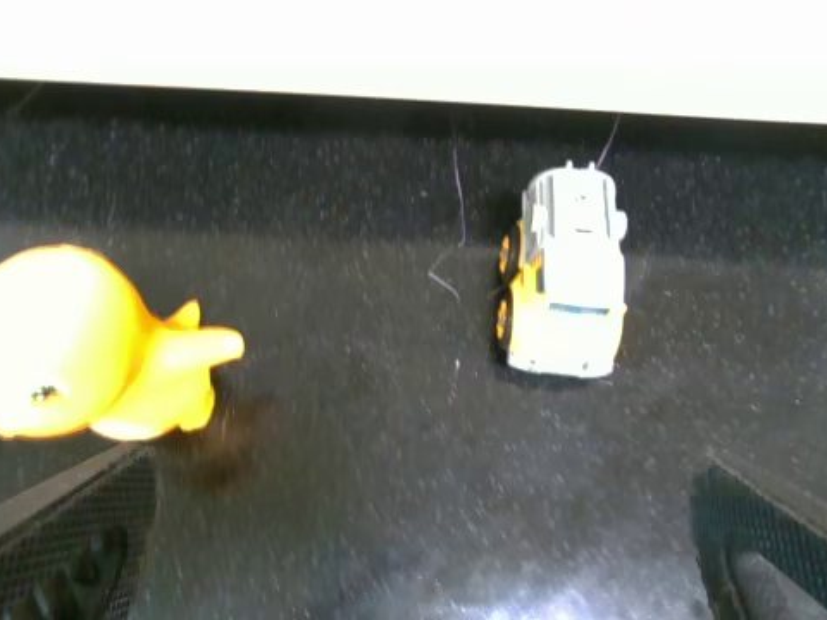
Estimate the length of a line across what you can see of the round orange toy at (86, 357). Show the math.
True size ~ 6.7 cm
Edges: (48, 437), (127, 276)
Size in the image = sqrt((127 - 48)**2 + (437 - 276)**2) = 179 px
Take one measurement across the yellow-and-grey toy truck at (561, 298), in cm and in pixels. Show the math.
True size ~ 11.3 cm
Edges: (559, 373), (566, 162)
Size in the image = sqrt((566 - 559)**2 + (373 - 162)**2) = 211 px
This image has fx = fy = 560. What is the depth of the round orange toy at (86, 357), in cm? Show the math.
Distance from the camera = focal length * true size / size in the image = 560 * 6.7 / 179 = 21.0 cm
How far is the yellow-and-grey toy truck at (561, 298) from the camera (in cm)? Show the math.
Distance from the camera = focal length * true size / size in the image = 560 * 11.3 / 211 = 30.0 cm
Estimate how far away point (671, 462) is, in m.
0.302
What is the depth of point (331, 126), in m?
0.401
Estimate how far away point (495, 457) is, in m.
0.303
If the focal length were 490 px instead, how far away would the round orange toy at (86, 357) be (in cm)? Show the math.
Distance from the camera = focal length * true size / size in the image = 490 * 6.7 / 179 = 18.3 cm
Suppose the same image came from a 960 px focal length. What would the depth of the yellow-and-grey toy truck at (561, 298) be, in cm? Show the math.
Distance from the camera = focal length * true size / size in the image = 960 * 11.3 / 211 = 51.4 cm
